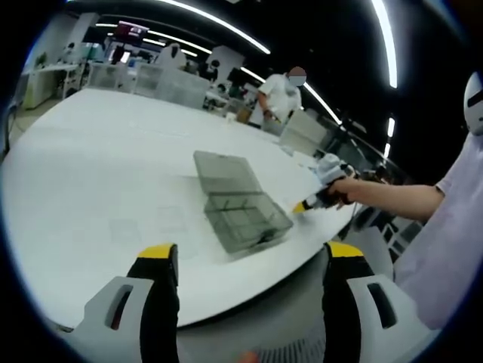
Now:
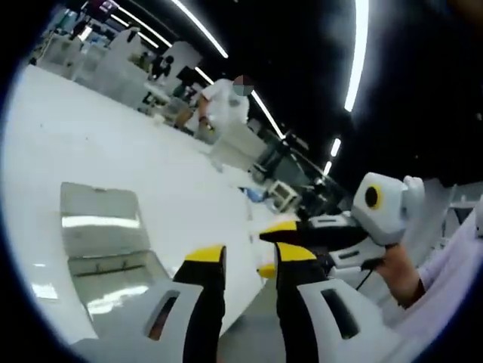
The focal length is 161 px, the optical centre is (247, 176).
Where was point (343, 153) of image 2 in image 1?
[399, 133]
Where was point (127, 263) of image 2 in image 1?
[246, 202]
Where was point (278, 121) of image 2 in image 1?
[333, 106]
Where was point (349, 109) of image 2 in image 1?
[395, 86]
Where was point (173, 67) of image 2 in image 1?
[220, 70]
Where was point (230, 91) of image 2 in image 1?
[285, 83]
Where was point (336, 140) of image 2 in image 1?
[390, 119]
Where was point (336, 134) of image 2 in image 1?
[389, 113]
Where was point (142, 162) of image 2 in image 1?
[232, 148]
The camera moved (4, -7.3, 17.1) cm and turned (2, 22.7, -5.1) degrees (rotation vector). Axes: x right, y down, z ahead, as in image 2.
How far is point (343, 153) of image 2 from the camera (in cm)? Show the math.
Match in image 1: (399, 133)
Lens distortion: too large to triangulate
Depth ≈ 420.6 cm
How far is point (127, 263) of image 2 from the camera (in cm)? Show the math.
Match in image 1: (246, 202)
Lens distortion: too large to triangulate
Depth ≈ 17.4 cm
